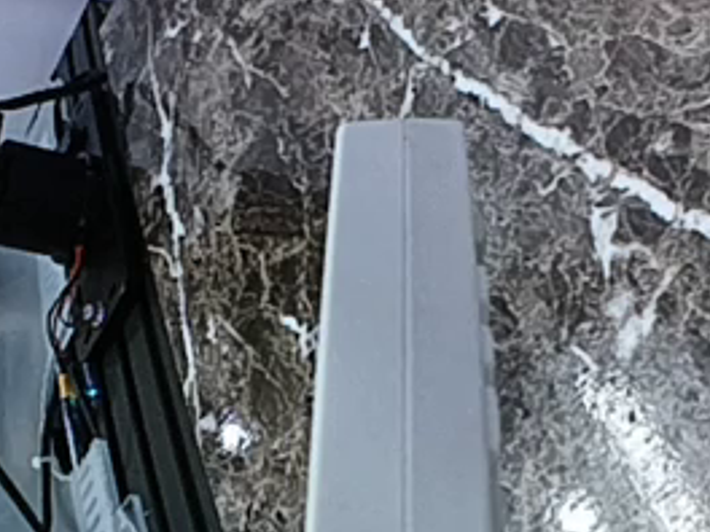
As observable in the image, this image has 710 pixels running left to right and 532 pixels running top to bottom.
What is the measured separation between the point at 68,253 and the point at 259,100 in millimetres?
180

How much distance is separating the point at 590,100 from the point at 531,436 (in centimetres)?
9.7

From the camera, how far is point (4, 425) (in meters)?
0.620

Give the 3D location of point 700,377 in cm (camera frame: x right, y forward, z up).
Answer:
(8.2, 20.8, -2.5)

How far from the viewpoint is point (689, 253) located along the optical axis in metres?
0.218

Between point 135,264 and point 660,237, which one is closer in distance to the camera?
point 660,237

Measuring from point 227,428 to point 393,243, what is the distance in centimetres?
27.0

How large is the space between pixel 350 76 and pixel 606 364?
17.3cm

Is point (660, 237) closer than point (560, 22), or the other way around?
point (660, 237)

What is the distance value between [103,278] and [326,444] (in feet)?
1.374

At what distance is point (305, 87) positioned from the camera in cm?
38.4

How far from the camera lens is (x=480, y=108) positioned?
292 mm

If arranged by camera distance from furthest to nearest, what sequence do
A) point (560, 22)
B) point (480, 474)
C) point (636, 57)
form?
point (560, 22) → point (636, 57) → point (480, 474)

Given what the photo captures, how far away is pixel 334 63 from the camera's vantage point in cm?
37.0

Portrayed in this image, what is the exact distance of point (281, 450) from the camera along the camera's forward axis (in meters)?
0.340

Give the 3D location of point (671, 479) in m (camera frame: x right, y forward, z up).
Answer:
(0.076, 0.207, -0.050)

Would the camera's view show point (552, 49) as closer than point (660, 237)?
No

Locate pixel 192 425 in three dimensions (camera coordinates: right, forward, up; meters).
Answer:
(-0.072, 0.399, -0.070)

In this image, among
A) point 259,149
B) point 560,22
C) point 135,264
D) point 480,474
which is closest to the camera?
point 480,474

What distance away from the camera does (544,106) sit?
0.270 m

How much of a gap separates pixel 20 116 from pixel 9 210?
0.233m

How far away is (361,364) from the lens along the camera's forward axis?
0.348ft

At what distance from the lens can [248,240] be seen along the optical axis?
0.393m
